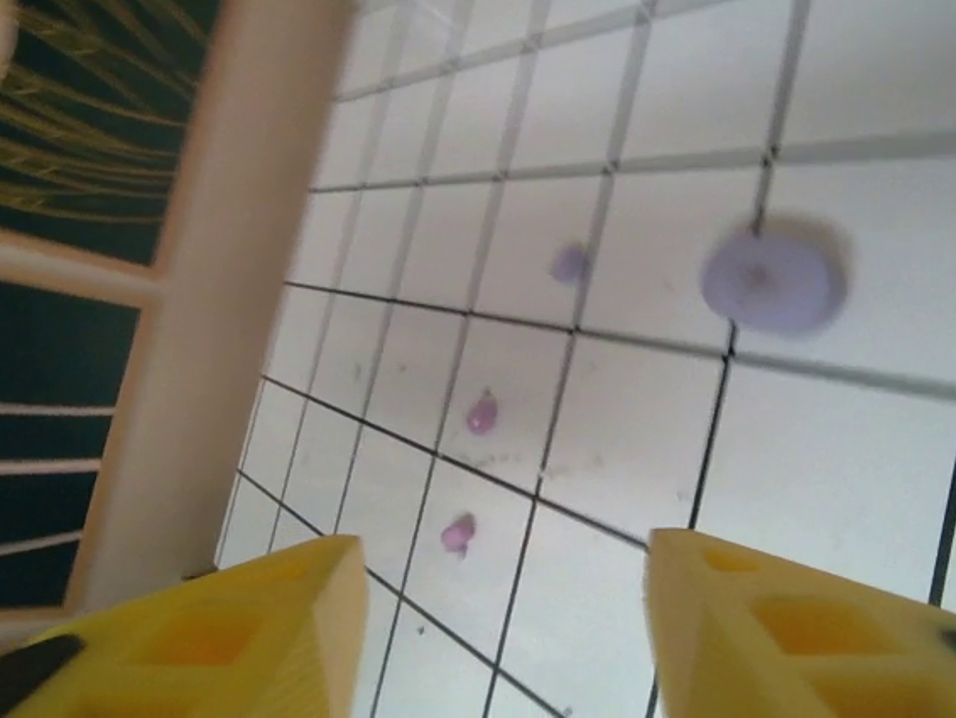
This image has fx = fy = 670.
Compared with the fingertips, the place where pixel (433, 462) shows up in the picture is higher.
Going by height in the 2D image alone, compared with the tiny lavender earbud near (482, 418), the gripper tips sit lower.
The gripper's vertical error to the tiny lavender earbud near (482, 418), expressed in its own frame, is 0.175 m down.
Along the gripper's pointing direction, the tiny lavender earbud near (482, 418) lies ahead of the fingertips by 0.287 m.
